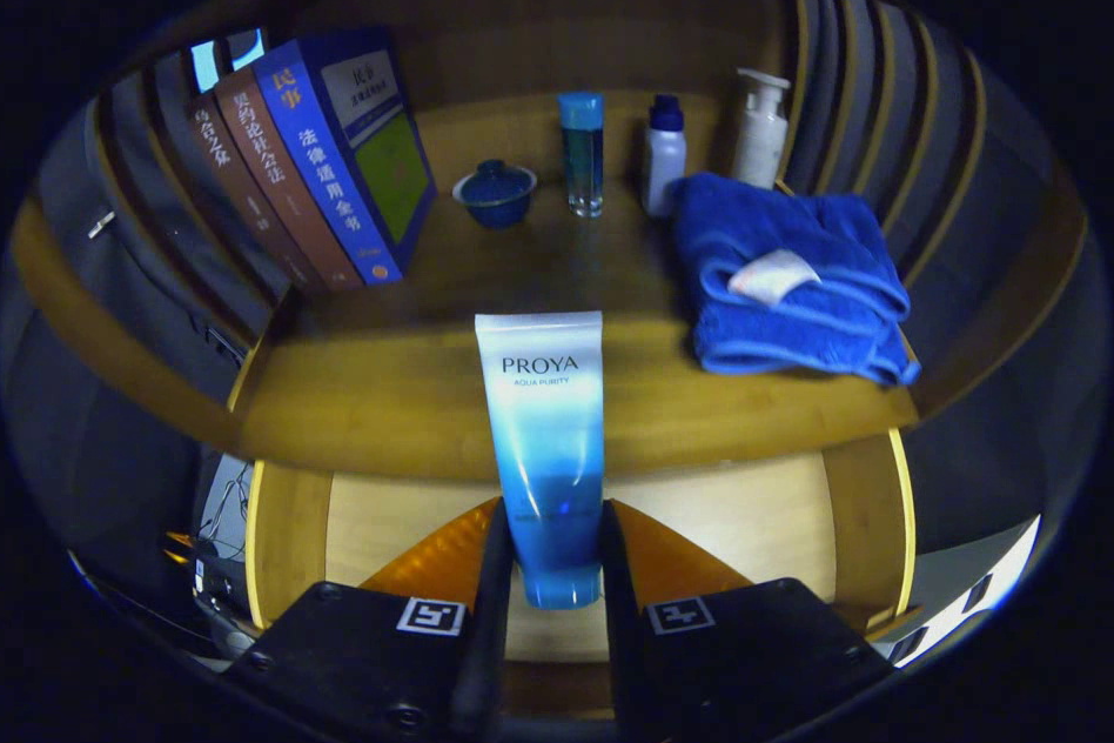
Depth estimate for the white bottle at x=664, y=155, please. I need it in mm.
273 millimeters
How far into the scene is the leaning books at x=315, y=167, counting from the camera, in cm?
20.0 centimeters
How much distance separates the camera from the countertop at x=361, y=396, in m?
0.247 meters
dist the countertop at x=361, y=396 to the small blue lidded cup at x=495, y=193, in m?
0.218 meters
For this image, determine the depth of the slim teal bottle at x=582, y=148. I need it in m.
0.278 meters
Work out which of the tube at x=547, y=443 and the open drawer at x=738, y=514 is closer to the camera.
The tube
